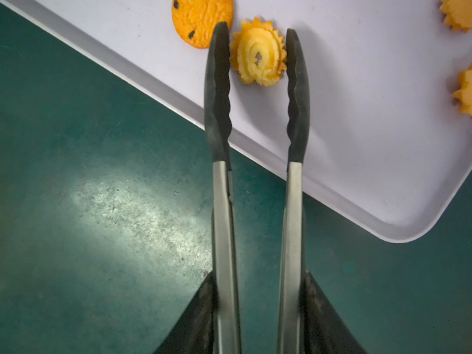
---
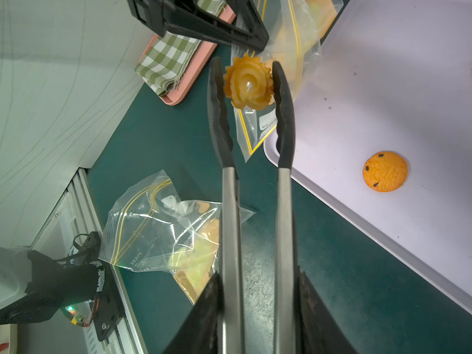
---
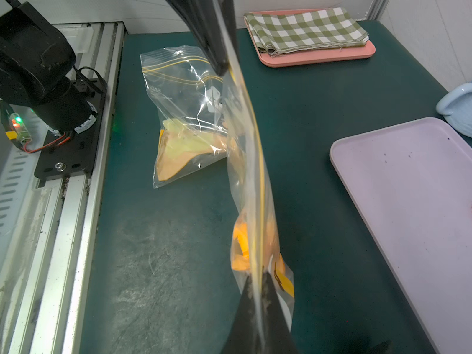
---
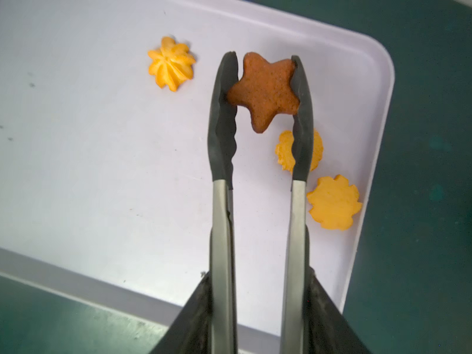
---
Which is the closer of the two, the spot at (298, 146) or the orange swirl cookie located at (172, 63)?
spot at (298, 146)

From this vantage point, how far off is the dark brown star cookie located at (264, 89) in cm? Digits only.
10.9

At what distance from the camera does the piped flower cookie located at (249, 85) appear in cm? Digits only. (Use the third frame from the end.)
11.8

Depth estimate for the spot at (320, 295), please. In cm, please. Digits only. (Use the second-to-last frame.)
23.9

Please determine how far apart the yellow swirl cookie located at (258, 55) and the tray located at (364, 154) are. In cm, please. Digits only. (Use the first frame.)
10.8

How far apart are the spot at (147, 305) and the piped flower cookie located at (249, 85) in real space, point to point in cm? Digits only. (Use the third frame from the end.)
39.3

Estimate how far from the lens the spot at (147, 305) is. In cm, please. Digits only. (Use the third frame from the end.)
36.7

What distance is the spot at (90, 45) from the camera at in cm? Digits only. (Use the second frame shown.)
46.3

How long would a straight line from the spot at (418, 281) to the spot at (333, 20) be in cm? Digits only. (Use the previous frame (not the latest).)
62.5

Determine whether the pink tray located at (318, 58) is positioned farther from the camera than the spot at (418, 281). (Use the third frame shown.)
yes

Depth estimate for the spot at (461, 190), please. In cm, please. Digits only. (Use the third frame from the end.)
17.0

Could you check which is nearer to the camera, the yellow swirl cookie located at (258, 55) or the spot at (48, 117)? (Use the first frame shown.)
yellow swirl cookie located at (258, 55)

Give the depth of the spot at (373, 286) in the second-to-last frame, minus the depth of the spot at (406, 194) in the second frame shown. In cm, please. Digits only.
4.8

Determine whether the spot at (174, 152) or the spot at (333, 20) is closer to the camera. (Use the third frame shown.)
spot at (174, 152)

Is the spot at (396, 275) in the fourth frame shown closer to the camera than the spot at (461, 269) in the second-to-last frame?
yes

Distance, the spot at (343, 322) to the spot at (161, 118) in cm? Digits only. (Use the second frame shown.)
46.5

